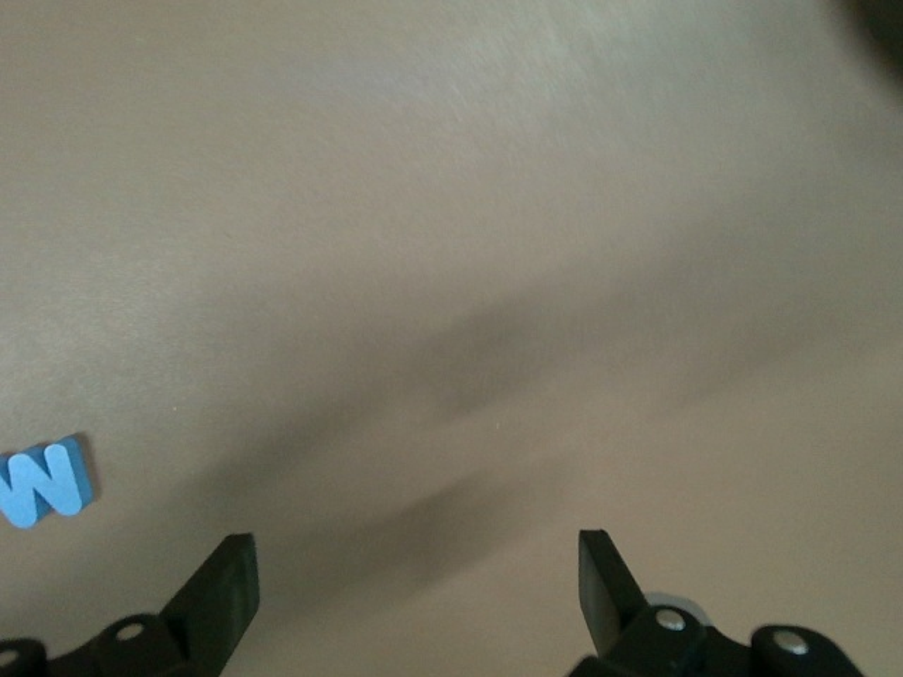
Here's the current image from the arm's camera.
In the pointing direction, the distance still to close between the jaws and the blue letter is 0.057 meters.
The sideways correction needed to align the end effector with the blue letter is 0.155 meters left.
